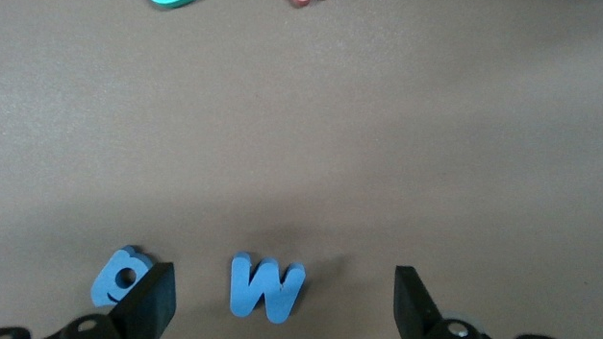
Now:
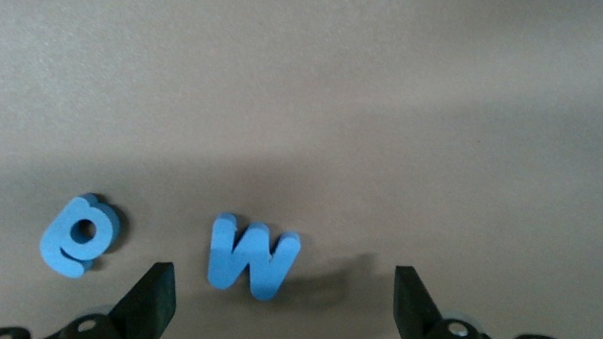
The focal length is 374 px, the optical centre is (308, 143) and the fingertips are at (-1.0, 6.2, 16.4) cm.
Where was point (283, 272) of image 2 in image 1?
[293, 297]
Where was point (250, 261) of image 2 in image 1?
[264, 291]
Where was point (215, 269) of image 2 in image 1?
[236, 300]
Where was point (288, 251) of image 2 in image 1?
[295, 279]
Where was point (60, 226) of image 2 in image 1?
[106, 275]
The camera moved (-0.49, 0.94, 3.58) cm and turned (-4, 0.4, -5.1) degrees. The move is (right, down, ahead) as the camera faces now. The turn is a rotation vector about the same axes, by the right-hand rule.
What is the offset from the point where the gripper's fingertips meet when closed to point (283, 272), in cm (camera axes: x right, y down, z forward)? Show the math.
In image 1: (293, 297)
Lens distortion: small
Corrected for the turn = (293, 297) rotated by (4, -0.4, 5.1) degrees = (279, 265)
Disparity in y = 265 − 272 = -7 px, too small to triangulate
Estimated depth ≈ 16.1 cm
Right of the camera = (x − centre x) × depth / focal length = (283 − 308) × 16.1 / 374 = -1.1 cm
Down from the camera = (y − centre y) × depth / focal length = (272 − 143) × 16.1 / 374 = 5.6 cm
From the fingertips = (right, down, depth) − fingertips = (-1.1, 5.6, 16.1) − (-1.0, 6.2, 16.4) = (-0.1, -0.6, -0.3) cm
Between the fingers? yes
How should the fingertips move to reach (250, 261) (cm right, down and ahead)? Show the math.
In image 1: (264, 291)
Lens distortion: small
Corrected for the turn = (264, 291) rotated by (4, -0.4, 5.1) degrees = (251, 257)
Disparity in y = 257 − 261 = -4 px, too small to triangulate
Estimated depth ≈ 15.9 cm
Right of the camera = (x − centre x) × depth / focal length = (250 − 308) × 15.9 / 374 = -2.5 cm
Down from the camera = (y − centre y) × depth / focal length = (261 − 143) × 15.9 / 374 = 5.0 cm
From the fingertips = (right, down, depth) − fingertips = (-2.5, 5.0, 15.9) − (-1.0, 6.2, 16.4) = (-1.5, -1.2, -0.5) cm
Between the fingers? maybe
